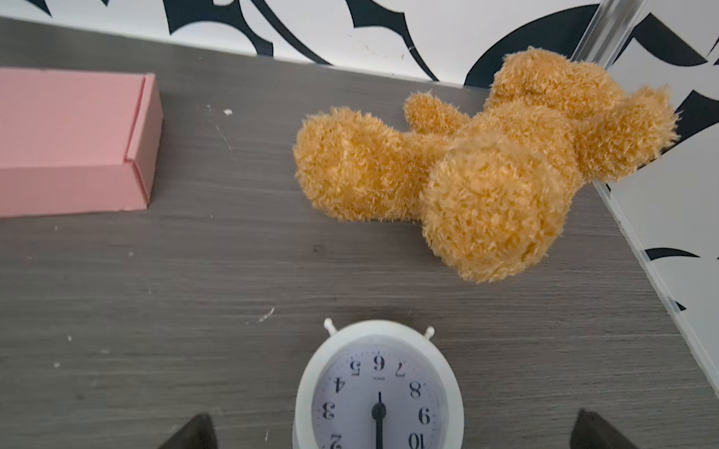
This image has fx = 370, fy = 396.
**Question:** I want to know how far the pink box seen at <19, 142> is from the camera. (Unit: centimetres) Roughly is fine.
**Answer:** 26

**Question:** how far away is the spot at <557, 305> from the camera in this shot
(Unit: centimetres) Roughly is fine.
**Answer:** 28

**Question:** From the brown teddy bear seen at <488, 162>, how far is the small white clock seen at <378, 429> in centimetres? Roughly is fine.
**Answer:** 13

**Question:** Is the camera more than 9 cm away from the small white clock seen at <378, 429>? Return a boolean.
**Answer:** True

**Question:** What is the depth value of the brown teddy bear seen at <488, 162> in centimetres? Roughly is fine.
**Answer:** 16

